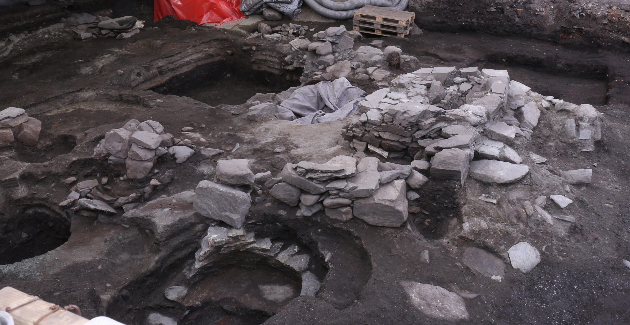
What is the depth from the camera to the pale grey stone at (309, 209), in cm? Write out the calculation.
Edge pixels: (299, 207), (323, 207)
Real size parallel to the image plane ≈ 23.3 cm
Size in pixels = 323 - 299 = 24 px
Focal length ≈ 440 px
Depth = focal length * real size / size in pixels = 440 * 23.3 / 24 = 427.2 cm
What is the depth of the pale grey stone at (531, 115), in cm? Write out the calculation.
Edge pixels: (530, 101), (530, 129)
Real size parallel to the image plane ≈ 34.8 cm
Size in pixels = 129 - 101 = 28 px
Depth = focal length * real size / size in pixels = 440 * 34.8 / 28 = 546.9 cm
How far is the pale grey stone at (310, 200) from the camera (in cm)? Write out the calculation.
Edge pixels: (299, 197), (318, 200)
Real size parallel to the image plane ≈ 18.9 cm
Size in pixels = sqrt((318 - 299)^2 + (200 - 197)^2) = 19 px
Depth = focal length * real size / size in pixels = 440 * 18.9 / 19 = 437.7 cm
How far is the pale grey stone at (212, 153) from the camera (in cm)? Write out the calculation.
Edge pixels: (198, 149), (223, 152)
Real size parallel to the image plane ≈ 31.7 cm
Size in pixels = sqrt((223 - 198)^2 + (152 - 149)^2) = 25 px
Depth = focal length * real size / size in pixels = 440 * 31.7 / 25 = 557.9 cm
